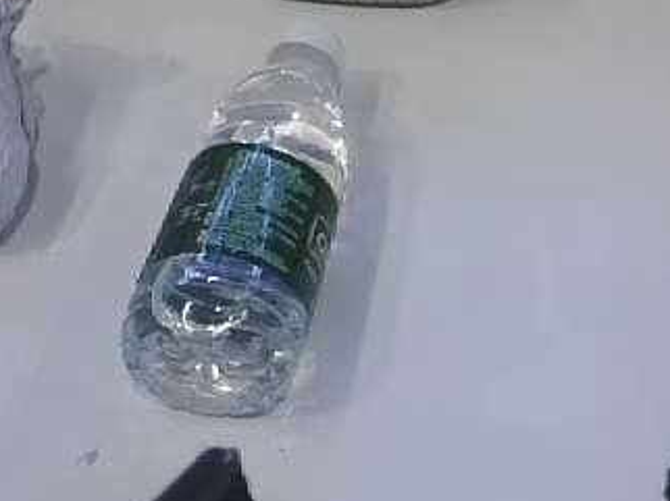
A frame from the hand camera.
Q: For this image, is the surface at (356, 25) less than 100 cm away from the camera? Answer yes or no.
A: Yes
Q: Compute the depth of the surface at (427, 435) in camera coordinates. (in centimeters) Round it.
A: Approximately 37 cm
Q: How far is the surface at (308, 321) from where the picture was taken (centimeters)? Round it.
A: Approximately 37 cm
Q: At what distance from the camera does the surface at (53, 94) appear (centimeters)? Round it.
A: Approximately 49 cm
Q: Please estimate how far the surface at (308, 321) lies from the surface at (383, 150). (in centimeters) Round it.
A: Approximately 12 cm
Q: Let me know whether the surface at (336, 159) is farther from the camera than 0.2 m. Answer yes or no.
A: Yes
